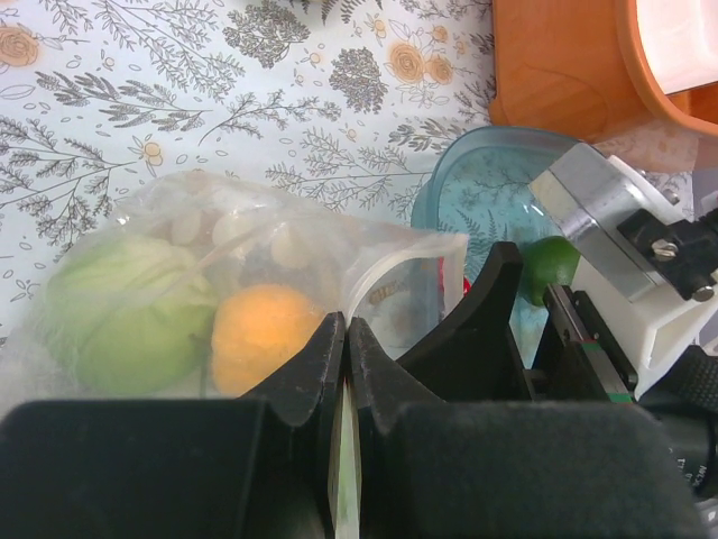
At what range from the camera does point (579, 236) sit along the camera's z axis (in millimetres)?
167

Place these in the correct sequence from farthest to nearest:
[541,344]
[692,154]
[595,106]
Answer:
[692,154] > [595,106] > [541,344]

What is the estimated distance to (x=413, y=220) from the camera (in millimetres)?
417

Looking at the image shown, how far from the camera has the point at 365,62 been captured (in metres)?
0.41

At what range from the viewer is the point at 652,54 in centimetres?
46.3

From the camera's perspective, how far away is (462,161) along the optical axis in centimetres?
45.5

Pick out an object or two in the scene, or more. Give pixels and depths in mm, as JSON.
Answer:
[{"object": "green cabbage", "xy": [128, 314], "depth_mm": 239}]

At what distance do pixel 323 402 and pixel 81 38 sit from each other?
351mm

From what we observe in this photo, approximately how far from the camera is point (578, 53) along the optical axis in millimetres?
364

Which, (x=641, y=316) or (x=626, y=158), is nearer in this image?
(x=641, y=316)

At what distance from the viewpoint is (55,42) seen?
11.86 inches

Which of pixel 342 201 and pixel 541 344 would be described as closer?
pixel 541 344

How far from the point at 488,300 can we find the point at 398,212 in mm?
218

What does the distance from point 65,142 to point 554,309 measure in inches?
12.89

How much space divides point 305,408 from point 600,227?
0.14 meters

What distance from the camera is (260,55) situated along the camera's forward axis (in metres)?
0.36

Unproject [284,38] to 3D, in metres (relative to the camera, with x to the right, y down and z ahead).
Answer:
(-0.057, -0.201, 0.375)

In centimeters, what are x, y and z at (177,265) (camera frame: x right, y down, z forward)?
(-10.2, -0.5, 26.0)
